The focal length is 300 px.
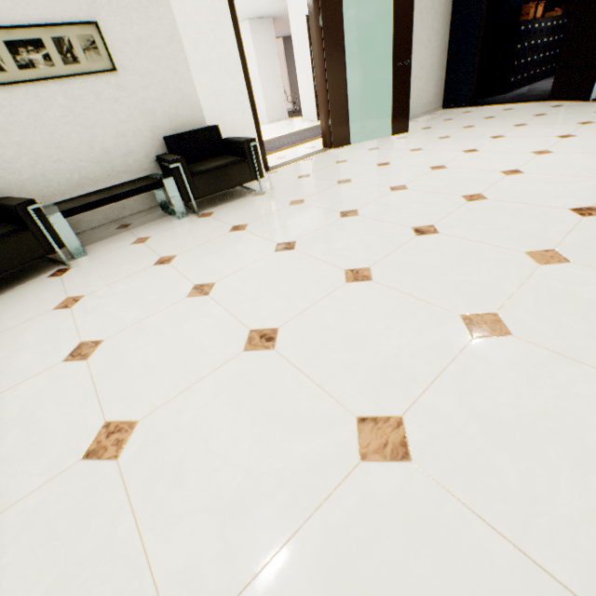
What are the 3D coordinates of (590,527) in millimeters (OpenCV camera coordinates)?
(743, 582, 756)

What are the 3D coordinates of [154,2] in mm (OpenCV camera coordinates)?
(-1524, -3132, 3156)

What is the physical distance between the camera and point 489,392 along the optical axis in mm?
1096

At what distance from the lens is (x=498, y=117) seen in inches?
202

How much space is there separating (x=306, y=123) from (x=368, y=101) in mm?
4481

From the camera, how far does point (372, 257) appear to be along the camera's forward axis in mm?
2021

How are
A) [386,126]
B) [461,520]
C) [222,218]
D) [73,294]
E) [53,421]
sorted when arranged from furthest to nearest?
[386,126] > [222,218] > [73,294] > [53,421] > [461,520]

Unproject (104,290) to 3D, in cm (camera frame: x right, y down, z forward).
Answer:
(-149, -6, 230)

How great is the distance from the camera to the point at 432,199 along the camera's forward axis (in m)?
2.67

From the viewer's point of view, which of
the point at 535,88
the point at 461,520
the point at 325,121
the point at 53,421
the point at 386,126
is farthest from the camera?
the point at 535,88

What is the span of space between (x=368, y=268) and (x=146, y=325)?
1.42 meters

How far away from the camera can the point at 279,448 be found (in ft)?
3.47

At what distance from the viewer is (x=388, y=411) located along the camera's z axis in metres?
1.10

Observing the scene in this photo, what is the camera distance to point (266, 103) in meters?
11.0

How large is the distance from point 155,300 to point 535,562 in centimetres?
213

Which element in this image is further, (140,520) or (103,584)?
(140,520)

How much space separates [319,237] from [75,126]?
2.91 metres

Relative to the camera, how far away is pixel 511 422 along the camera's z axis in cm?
100

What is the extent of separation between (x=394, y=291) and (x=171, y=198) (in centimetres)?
274

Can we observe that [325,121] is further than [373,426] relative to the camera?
Yes

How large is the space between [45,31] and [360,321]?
12.8 feet

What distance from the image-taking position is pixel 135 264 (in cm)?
261

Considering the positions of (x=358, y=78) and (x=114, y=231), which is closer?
(x=114, y=231)
